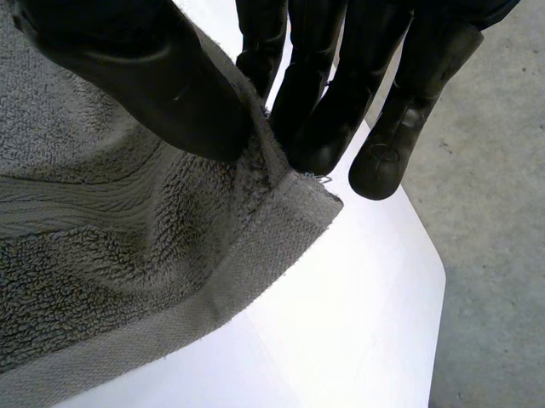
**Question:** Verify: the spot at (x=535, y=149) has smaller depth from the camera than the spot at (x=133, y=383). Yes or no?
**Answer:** No

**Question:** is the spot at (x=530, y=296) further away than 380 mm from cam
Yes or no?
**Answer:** Yes

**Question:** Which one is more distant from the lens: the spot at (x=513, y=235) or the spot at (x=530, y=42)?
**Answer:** The spot at (x=513, y=235)

